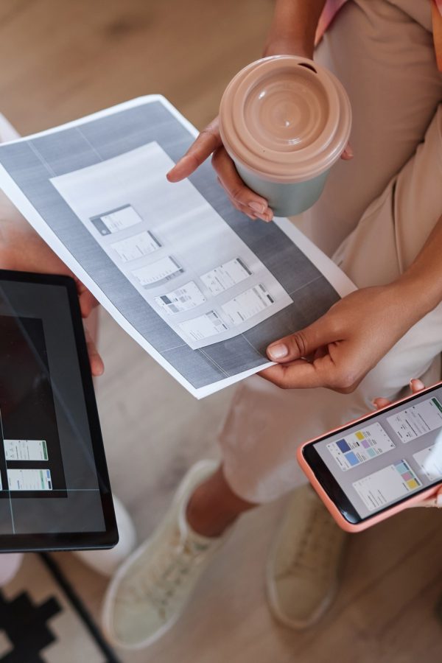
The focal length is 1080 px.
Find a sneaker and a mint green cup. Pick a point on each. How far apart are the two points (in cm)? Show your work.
Sneaker: pixel (160, 574), depth ≈ 116.2 cm
Mint green cup: pixel (284, 129), depth ≈ 81.0 cm
Difference across the image ≈ 42.8 cm
Depth difference = 116.2 − 81.0 = 35.2 cm
Straight-line distance = √(difference across the image² + depth difference²) = √(42.8² + 35.2²) = 55.4 cm
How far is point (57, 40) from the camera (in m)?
1.54
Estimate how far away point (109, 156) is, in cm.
93.9
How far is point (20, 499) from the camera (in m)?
0.78
